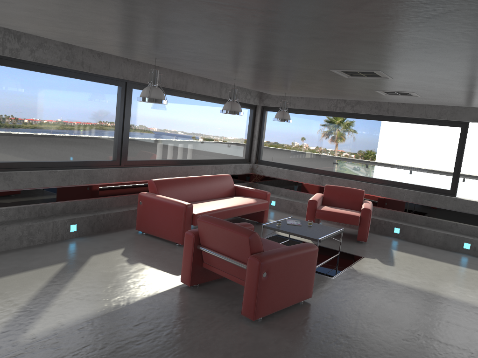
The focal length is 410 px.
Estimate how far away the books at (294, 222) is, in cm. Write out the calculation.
Opposite edges: (286, 221), (301, 223)
Physical span ~ 24.1 cm
Span in pixels = sqrt((301 - 286)**2 + (223 - 221)**2) = 15 px
Depth = focal length * physical span / span in pixels = 410 * 24.1 / 15 = 658.7 cm
